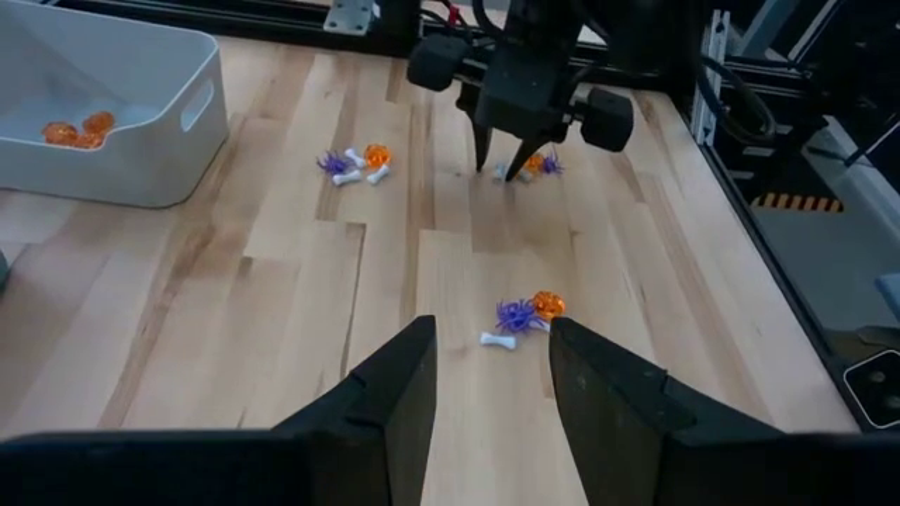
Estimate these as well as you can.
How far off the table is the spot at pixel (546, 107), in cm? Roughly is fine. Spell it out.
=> twelve centimetres
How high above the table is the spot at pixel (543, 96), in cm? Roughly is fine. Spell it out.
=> twelve centimetres
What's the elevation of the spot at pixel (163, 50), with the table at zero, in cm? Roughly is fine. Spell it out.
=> six centimetres
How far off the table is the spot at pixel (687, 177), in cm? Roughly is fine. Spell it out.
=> zero centimetres
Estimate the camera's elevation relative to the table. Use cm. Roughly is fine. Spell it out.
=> twenty-eight centimetres
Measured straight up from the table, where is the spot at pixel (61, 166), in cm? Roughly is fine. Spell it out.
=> four centimetres
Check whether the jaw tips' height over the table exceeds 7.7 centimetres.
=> yes
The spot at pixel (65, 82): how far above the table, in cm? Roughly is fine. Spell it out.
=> two centimetres
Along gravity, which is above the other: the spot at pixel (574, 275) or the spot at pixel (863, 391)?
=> the spot at pixel (863, 391)
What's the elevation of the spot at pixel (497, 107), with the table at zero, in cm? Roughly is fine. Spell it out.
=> eleven centimetres
